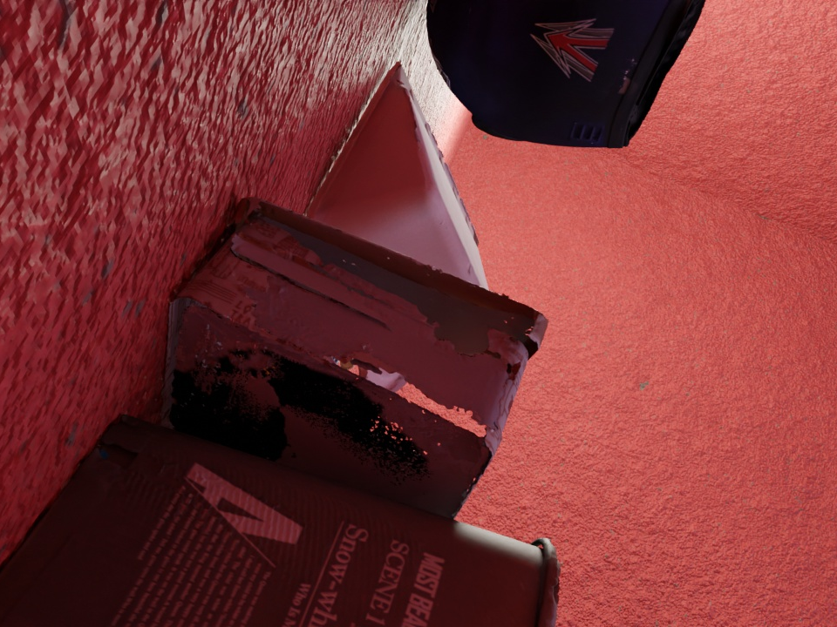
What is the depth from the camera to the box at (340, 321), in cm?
45.9
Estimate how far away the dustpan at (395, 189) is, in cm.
72.9
